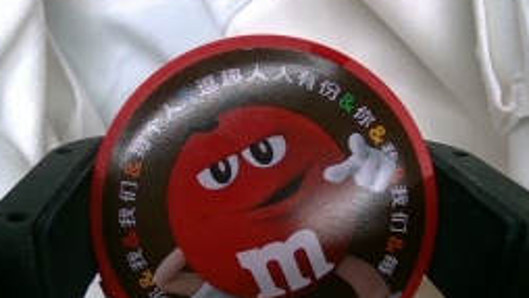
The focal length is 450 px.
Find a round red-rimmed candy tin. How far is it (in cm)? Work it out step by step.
Location: (265, 184)
Edges: (92, 208), (434, 208)
Apparent span = 434 − 92 = 342 px
Real span ≈ 5.6 cm
Distance from the camera = focal length × real span ÷ apparent span = 450 × 5.6 ÷ 342 = 7.4 cm
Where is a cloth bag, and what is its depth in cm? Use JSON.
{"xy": [11, 17], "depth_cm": 16.6}
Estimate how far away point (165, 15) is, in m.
0.207
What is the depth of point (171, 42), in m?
0.206
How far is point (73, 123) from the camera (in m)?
0.196
